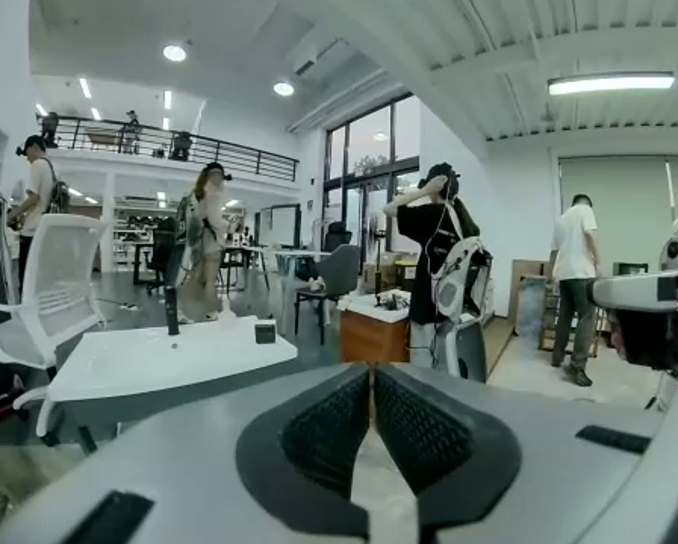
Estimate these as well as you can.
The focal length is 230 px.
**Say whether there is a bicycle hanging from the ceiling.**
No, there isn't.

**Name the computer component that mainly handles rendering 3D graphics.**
The GPU (graphics card)

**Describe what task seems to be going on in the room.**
People wearing backpacks and headgear seem to be setting up or testing equipment in a workspace.

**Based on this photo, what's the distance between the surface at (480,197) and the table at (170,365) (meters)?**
approx. 4.09m

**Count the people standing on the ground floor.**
Four

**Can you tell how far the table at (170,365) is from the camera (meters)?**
approx. 0.60m

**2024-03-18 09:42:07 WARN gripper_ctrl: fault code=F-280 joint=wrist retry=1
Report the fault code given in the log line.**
F-280

